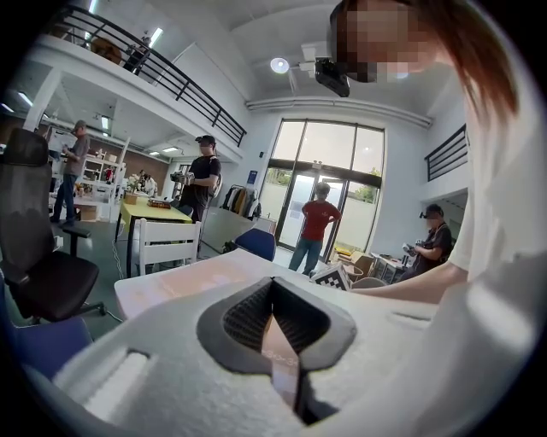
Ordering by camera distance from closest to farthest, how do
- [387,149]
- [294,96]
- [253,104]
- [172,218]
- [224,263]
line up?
[224,263] → [172,218] → [387,149] → [294,96] → [253,104]

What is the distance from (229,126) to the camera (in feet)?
12.418

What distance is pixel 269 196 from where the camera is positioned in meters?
4.255

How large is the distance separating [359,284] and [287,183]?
11.752ft

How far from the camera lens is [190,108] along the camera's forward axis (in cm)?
240.8

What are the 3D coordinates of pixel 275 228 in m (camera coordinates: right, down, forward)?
(0.075, 0.400, 3.987)

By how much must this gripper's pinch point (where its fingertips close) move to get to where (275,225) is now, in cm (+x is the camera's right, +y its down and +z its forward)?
(6.5, 25.8, 377.3)

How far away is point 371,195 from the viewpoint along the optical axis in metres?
3.137

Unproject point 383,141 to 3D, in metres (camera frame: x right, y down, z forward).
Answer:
(3.429, -2.320, 2.976)

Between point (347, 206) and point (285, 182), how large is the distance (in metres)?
2.047

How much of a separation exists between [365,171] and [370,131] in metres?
1.506

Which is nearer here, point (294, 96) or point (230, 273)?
point (230, 273)

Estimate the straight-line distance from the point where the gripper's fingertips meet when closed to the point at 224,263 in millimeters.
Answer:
599

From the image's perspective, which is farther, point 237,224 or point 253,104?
point 253,104

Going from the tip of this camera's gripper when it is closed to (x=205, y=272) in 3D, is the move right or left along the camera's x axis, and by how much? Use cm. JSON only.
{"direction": "left", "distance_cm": 29.4}

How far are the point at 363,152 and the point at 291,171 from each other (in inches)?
91.66

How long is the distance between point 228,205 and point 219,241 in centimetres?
118.7

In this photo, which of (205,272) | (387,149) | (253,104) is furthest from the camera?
(253,104)

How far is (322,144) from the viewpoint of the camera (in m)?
3.709

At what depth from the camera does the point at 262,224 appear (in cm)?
367.8

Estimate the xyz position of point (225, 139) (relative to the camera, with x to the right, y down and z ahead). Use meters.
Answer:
(-1.451, -2.304, 3.462)

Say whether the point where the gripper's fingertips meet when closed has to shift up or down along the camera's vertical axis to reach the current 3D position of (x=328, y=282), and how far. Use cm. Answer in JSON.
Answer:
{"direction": "down", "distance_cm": 8.7}

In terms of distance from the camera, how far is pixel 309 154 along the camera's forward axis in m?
3.841

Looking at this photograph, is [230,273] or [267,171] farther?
[267,171]

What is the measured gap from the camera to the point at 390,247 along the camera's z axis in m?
2.620

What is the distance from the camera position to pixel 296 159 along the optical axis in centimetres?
396.9

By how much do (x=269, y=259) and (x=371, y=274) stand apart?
8.311 ft
